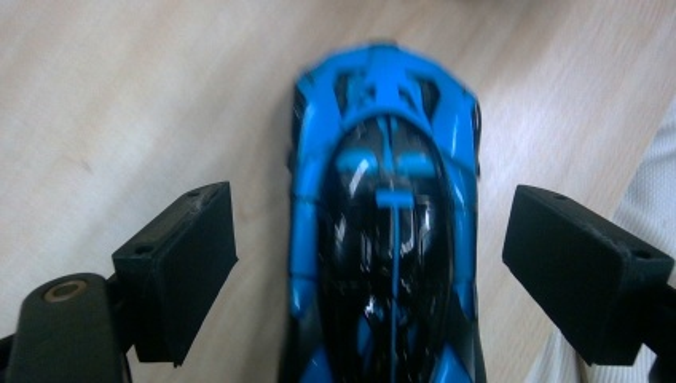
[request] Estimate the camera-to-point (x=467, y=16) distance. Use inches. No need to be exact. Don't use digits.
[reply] Six inches
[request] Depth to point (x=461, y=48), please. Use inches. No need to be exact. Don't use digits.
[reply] Six inches
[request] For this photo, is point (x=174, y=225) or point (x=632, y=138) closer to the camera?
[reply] Point (x=174, y=225)
